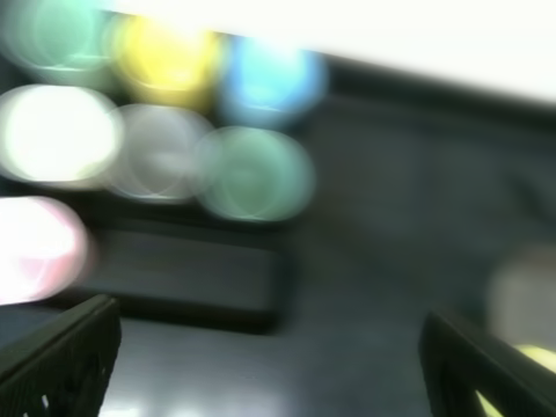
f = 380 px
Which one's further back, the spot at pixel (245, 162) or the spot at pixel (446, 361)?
the spot at pixel (245, 162)

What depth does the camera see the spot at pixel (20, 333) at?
30.8 centimeters

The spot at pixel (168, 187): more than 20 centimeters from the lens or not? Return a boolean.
true

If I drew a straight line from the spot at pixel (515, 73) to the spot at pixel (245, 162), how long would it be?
31.5 centimeters

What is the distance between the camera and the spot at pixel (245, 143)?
32.1 centimeters

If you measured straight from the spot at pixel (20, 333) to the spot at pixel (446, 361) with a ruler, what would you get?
35.2 centimeters

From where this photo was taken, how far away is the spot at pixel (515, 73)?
41.5 centimeters

